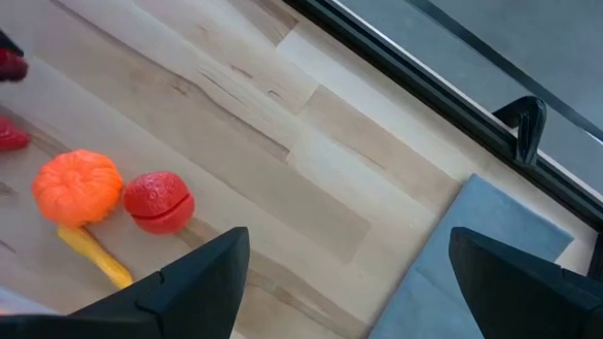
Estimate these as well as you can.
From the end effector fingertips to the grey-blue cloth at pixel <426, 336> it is 22 cm.
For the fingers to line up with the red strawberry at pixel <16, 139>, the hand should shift 24 cm to the left.
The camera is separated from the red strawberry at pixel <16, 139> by 24 cm.
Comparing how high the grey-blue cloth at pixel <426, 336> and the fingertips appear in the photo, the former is lower.
